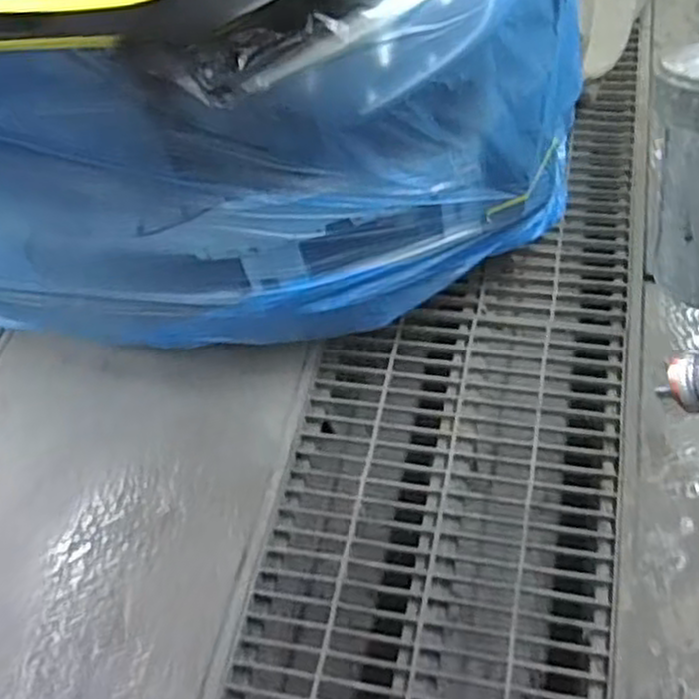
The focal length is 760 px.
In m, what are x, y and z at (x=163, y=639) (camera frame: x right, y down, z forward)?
(-0.344, 0.544, 1.522)

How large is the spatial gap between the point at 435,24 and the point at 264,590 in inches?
43.55

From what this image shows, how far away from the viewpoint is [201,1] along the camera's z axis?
0.977 m

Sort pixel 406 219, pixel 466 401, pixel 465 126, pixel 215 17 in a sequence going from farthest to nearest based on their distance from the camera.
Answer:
pixel 466 401 > pixel 406 219 > pixel 465 126 > pixel 215 17

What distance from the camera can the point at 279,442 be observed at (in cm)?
168.8

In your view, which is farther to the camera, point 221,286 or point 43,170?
point 221,286

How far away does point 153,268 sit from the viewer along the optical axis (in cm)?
148.0

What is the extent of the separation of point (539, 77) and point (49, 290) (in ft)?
3.441

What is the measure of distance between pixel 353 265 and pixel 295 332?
21.9cm

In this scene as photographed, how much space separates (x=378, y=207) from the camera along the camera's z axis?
4.366 ft

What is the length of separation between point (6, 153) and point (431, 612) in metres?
1.103

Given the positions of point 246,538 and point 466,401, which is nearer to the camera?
point 246,538

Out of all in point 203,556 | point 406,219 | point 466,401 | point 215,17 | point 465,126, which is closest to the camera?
point 215,17

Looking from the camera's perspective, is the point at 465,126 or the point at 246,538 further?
the point at 246,538

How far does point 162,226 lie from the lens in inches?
52.59

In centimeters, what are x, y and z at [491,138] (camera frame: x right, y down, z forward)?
(24.8, -36.6, 127.1)

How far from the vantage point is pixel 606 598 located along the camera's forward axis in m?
1.446

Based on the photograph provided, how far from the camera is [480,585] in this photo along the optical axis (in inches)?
66.26

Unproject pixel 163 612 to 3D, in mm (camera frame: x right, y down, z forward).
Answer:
(-350, 502, 1546)

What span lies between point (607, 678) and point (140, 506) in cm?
98.6

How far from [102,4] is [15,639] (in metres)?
1.199

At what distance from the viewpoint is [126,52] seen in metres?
1.017

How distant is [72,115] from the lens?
3.780 feet
